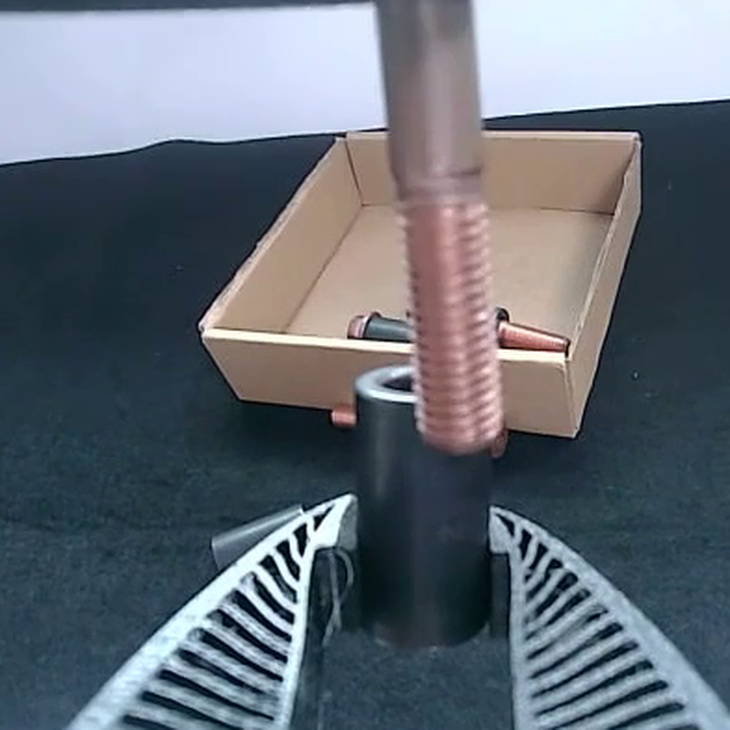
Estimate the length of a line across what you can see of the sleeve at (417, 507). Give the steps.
True span ≈ 1.9 cm
Edges: (357, 506), (487, 510)
Span in the image = √((487 − 357)² + (510 − 506)²) = 130 px
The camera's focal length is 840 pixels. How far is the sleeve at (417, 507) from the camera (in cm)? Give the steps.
Depth = focal length × true span ÷ span in the image = 840 × 1.9 ÷ 130 = 12.3 cm
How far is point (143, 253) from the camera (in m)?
0.492
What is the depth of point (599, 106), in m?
0.486
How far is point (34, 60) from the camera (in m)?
0.562
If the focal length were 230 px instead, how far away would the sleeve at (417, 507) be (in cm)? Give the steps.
Depth = focal length × true span ÷ span in the image = 230 × 1.9 ÷ 130 = 3.4 cm
